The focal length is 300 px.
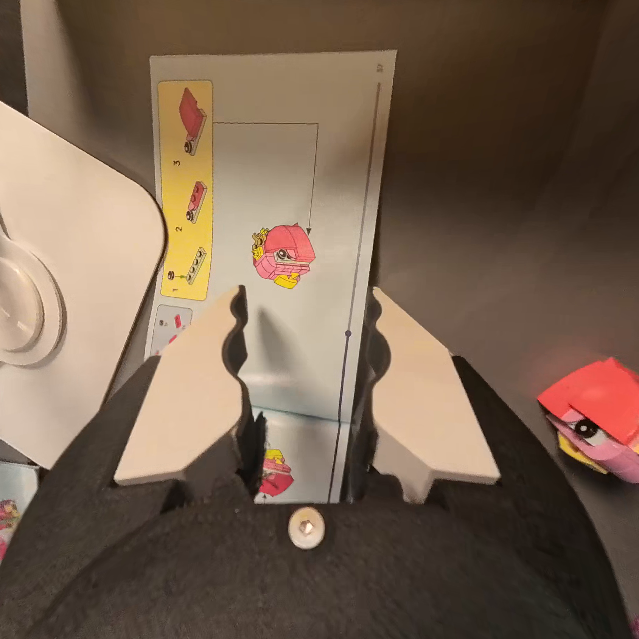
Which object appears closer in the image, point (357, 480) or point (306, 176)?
point (306, 176)

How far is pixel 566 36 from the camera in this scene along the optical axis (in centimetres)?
12.9

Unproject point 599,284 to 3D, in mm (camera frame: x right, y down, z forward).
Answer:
(131, -17, 147)

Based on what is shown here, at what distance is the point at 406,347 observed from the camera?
3.83 inches

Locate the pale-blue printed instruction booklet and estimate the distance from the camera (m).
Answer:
[281,177], 0.158 m

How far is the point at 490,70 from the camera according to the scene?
0.14 metres

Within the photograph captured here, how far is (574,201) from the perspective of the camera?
14.2 cm

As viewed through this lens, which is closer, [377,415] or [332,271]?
[377,415]

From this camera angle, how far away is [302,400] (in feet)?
0.57

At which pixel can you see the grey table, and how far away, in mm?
[498,154], 142 mm

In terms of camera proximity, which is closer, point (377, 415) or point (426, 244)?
point (377, 415)

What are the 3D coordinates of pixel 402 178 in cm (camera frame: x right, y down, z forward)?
(4.0, -6.9, 15.0)

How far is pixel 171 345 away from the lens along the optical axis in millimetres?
94

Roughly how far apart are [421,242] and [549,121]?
0.232 feet

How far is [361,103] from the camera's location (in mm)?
146

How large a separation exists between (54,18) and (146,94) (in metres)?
0.06

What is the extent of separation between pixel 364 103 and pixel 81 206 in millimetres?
169

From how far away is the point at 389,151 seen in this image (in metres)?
0.15

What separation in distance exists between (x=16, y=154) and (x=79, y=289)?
0.277 feet
